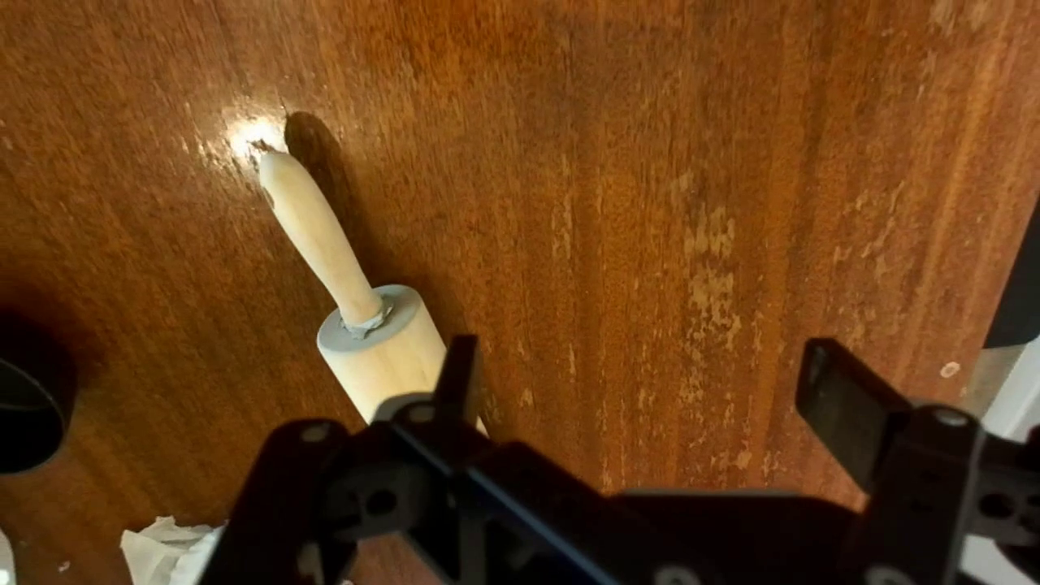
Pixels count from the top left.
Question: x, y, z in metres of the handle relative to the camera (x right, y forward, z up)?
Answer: (-0.102, 0.270, 0.042)

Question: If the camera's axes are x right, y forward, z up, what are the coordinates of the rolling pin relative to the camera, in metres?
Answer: (-0.072, 0.298, -0.025)

